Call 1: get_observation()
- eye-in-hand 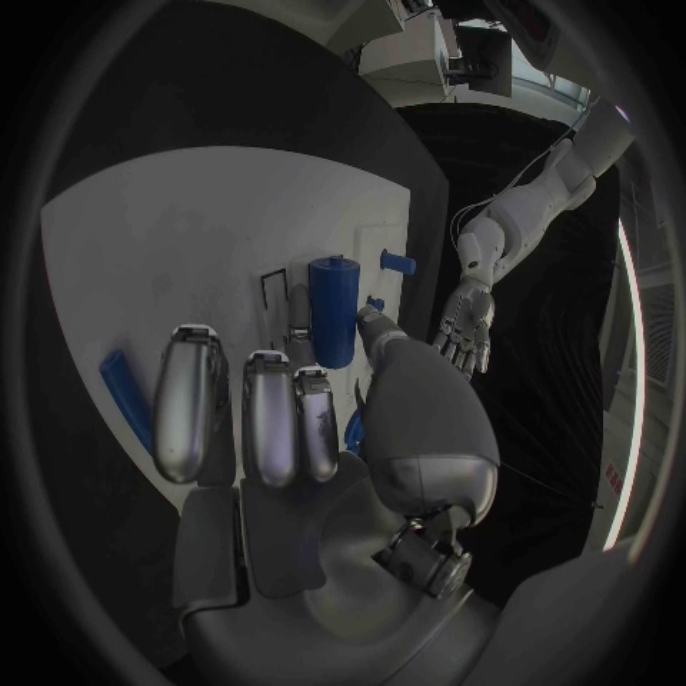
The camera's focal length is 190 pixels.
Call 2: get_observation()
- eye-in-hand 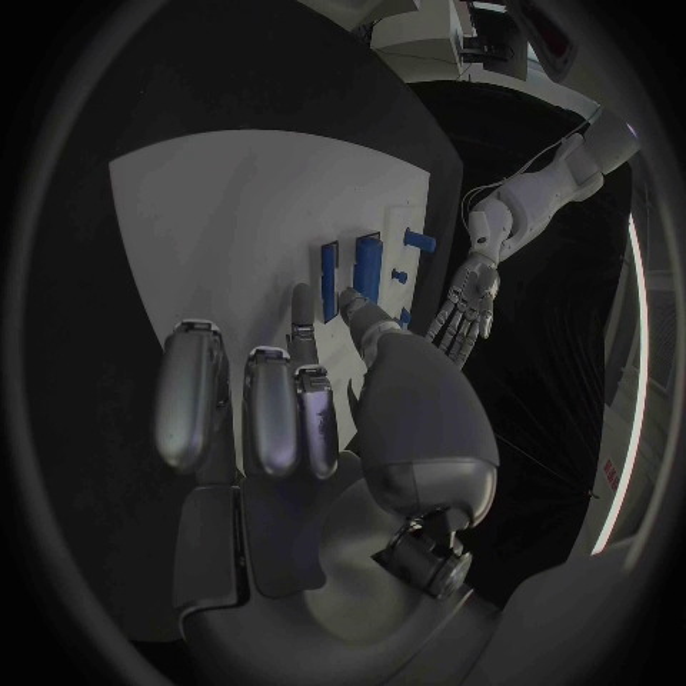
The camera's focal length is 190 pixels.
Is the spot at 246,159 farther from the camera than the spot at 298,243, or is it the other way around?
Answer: spot at 298,243
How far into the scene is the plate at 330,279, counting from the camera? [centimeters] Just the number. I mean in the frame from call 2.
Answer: 15.1
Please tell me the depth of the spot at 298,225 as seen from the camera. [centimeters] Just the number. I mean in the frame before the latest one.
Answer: 13.5
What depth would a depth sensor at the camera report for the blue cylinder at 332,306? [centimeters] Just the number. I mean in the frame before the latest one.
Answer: 13.0
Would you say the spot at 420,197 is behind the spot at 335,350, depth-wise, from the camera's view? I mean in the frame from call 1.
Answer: Yes
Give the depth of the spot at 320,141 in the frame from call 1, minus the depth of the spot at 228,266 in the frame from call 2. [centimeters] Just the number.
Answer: 2.6
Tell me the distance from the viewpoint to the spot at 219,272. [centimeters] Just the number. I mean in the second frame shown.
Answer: 9.6
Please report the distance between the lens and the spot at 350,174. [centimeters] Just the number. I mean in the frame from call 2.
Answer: 14.9
